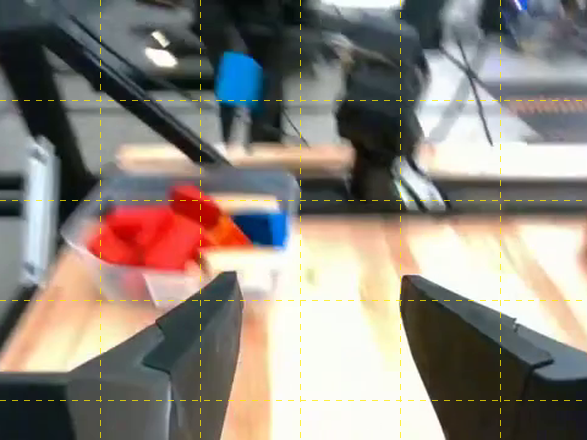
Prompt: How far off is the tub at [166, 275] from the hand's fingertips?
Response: 26.5 centimeters away.

